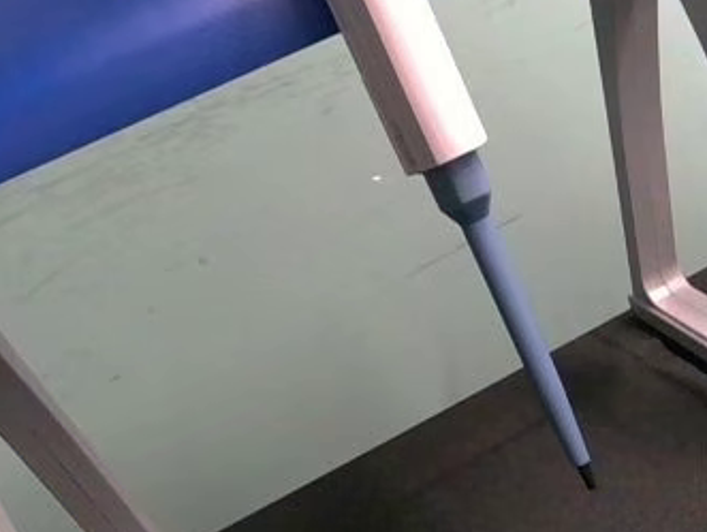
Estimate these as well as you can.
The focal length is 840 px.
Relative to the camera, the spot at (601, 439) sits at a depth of 36.0 cm.
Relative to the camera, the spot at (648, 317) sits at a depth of 41.3 cm.
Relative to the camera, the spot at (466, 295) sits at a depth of 76.5 cm.
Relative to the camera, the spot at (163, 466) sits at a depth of 73.1 cm.
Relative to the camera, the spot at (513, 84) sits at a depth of 72.0 cm.
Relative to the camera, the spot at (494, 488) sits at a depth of 36.1 cm.
